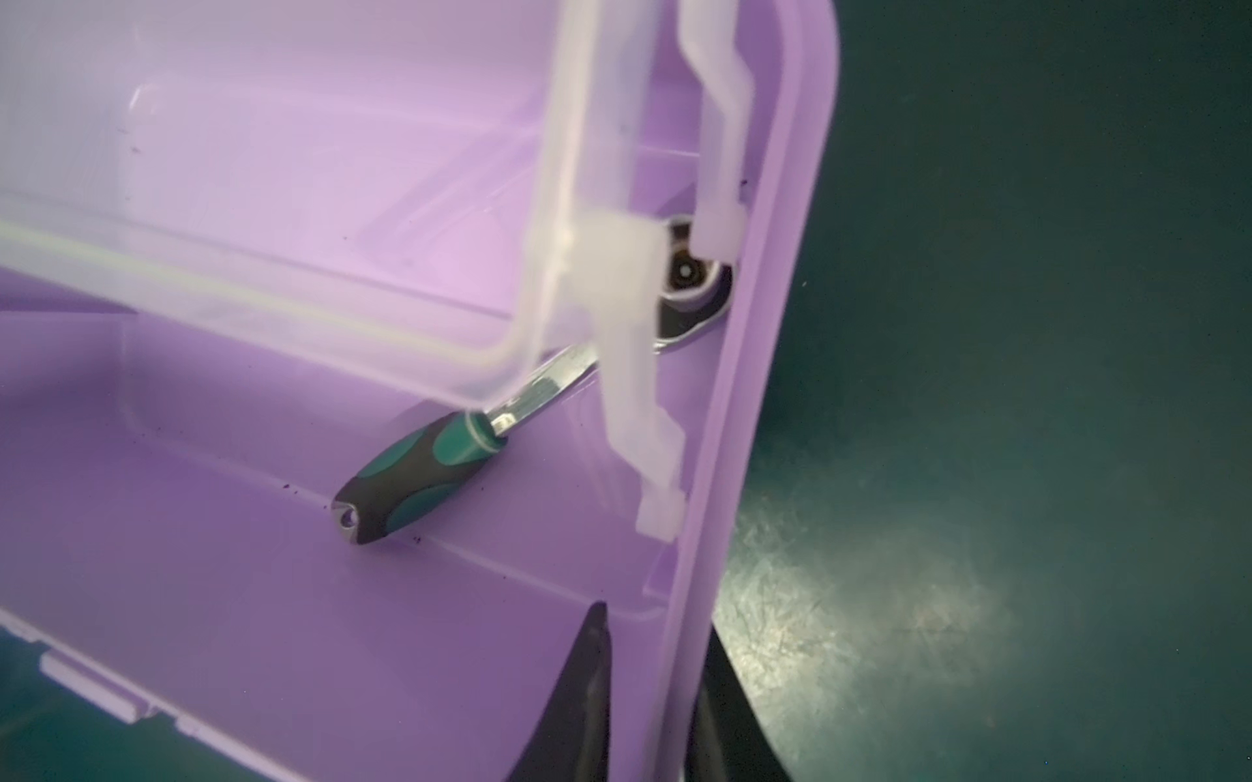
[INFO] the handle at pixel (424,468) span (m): 0.06
